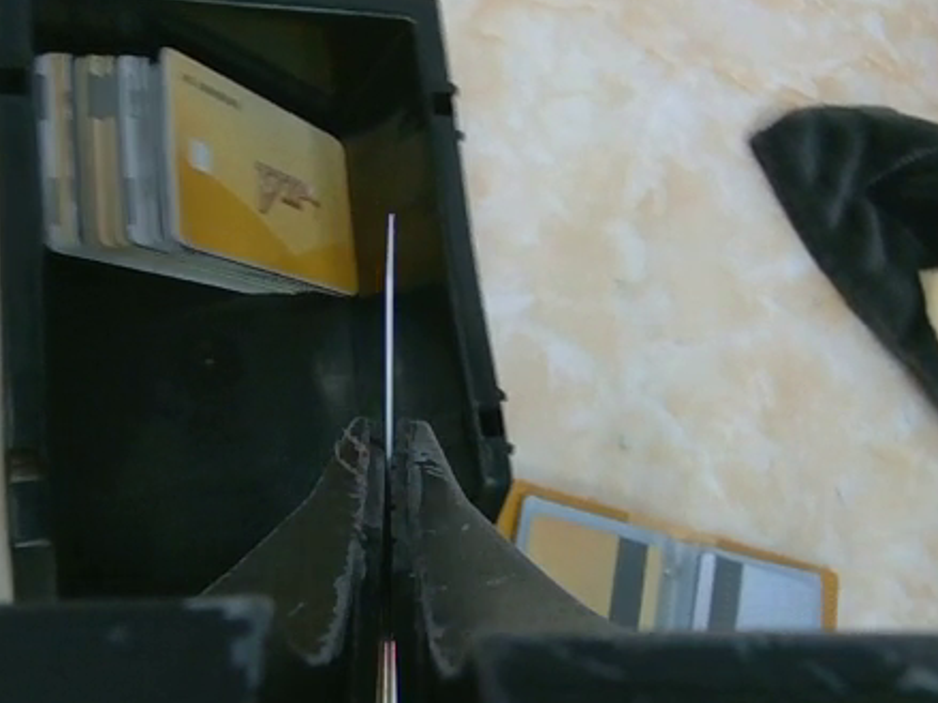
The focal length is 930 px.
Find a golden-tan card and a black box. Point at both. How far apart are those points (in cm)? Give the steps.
Golden-tan card: at (259, 165), depth ~ 26.6 cm
Black box: at (191, 387), depth ~ 29.0 cm
Gap across the image ~ 7.0 cm
Depth gap = 29.0 - 26.6 = 2.4 cm
Distance = sqrt(gap across the image**2 + depth gap**2) = sqrt(7.0**2 + 2.4**2) = 7.4 cm
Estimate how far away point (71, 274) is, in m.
0.281
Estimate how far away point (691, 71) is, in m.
0.403
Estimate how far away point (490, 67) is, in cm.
36.3
